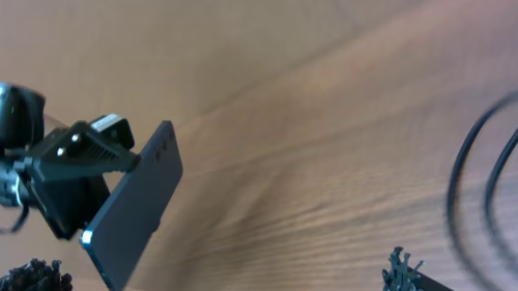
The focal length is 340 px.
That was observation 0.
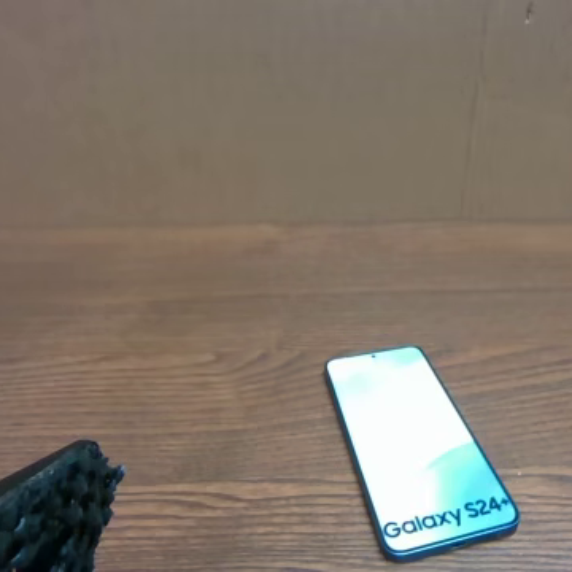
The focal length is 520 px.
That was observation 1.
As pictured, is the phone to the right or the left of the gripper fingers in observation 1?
right
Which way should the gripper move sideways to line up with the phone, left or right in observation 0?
left
